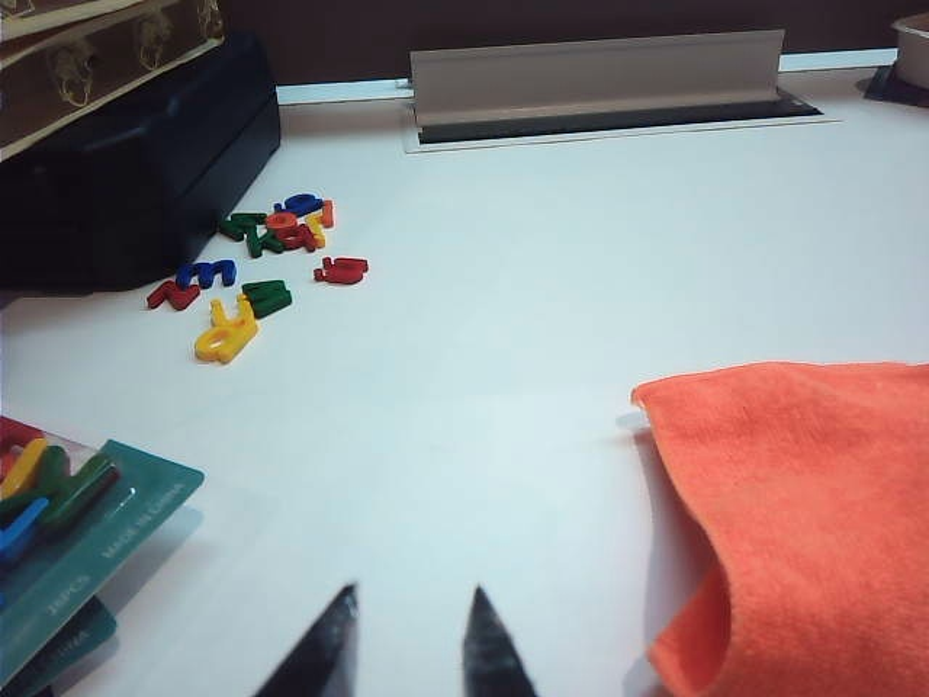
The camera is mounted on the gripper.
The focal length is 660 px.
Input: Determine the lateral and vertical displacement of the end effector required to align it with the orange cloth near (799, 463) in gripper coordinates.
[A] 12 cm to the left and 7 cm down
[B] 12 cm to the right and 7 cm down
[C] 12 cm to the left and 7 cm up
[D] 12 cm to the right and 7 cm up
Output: [B]
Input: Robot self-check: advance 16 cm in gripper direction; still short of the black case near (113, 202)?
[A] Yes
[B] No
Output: [A]
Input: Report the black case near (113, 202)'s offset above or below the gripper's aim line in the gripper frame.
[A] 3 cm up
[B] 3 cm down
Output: [B]
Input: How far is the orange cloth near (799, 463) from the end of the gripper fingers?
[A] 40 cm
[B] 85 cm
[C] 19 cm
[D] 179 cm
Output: [C]
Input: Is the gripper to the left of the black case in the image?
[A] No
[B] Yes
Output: [A]
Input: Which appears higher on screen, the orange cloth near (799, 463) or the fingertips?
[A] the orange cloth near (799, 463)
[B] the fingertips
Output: [A]
